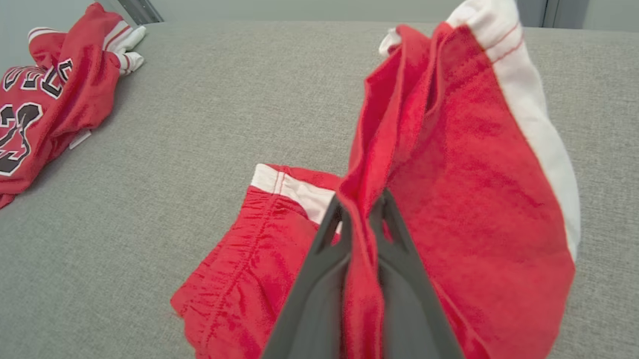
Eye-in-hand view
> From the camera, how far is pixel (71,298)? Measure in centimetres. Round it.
29cm
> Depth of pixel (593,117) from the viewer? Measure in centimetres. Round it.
23cm
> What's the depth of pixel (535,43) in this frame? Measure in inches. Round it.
11in
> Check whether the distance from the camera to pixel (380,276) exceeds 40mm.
yes
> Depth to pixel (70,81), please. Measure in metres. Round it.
0.39m
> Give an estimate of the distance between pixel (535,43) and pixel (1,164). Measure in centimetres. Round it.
52cm
